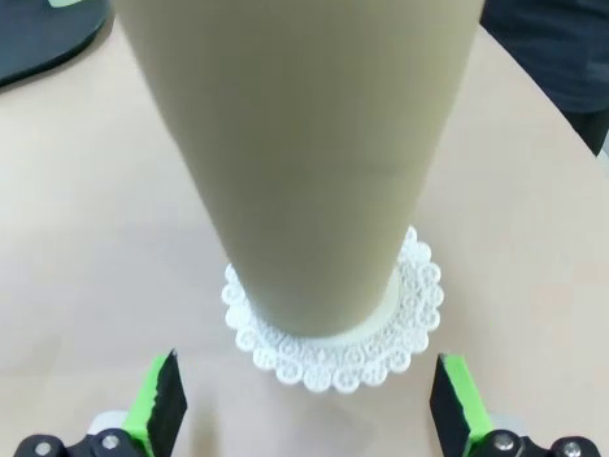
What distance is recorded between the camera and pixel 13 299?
8.27 inches

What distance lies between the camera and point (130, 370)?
0.615ft

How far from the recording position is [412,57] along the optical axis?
7.9 cm

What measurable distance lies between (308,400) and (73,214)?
0.166m

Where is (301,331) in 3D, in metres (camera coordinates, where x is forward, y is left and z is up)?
(0.187, 0.001, -0.042)

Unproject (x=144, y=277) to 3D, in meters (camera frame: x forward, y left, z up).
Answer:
(0.216, 0.077, -0.024)

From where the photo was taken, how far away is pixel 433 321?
0.196m

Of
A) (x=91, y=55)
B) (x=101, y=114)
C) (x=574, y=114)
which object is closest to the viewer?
(x=101, y=114)

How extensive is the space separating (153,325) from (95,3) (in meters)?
0.376

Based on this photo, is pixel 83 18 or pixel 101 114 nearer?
pixel 101 114

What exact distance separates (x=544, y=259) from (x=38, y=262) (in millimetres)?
265

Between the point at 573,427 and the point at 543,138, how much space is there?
17.6 centimetres

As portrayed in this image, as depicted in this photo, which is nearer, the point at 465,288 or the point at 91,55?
the point at 465,288

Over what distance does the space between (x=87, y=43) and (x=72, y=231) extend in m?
0.208

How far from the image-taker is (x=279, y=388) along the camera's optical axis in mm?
182

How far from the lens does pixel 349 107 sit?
0.085 m

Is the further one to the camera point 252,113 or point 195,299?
point 195,299

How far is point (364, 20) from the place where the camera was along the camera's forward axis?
6.9 centimetres

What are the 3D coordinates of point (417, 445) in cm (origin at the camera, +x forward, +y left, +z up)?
(16.5, -4.5, -8.5)

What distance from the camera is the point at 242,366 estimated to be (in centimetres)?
18.8

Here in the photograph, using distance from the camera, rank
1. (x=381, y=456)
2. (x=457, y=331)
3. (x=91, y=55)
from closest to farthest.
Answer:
(x=381, y=456) < (x=457, y=331) < (x=91, y=55)

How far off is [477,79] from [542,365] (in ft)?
0.660

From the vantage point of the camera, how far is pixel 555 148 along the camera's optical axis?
25.7cm
